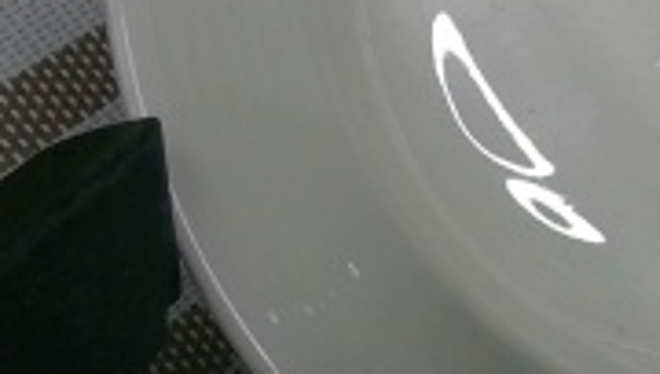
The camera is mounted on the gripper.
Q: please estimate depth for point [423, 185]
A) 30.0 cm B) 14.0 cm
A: B)
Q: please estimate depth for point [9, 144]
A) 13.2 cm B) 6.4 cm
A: A)
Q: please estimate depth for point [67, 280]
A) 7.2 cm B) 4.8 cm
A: A)
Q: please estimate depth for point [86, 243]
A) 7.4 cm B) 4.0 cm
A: A)
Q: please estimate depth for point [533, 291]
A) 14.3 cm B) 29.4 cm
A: A)
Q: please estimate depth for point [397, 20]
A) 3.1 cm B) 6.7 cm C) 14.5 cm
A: C)
